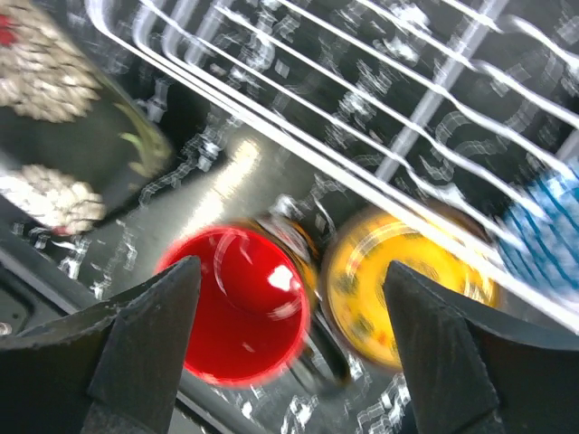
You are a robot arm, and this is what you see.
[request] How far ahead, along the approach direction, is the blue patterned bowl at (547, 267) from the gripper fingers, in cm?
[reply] 5.8 centimetres.
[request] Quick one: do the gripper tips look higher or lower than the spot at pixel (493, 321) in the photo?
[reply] Higher.
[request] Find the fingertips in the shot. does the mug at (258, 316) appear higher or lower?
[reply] Lower.
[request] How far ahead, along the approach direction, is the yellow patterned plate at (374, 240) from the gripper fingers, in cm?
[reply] 10.5 centimetres.
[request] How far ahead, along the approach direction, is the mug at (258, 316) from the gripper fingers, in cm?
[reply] 5.2 centimetres.
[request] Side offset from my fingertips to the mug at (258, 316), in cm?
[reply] Left: 2.8 centimetres.
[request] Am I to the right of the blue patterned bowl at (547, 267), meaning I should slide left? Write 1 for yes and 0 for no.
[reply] 0
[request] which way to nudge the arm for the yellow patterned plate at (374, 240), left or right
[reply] Right.
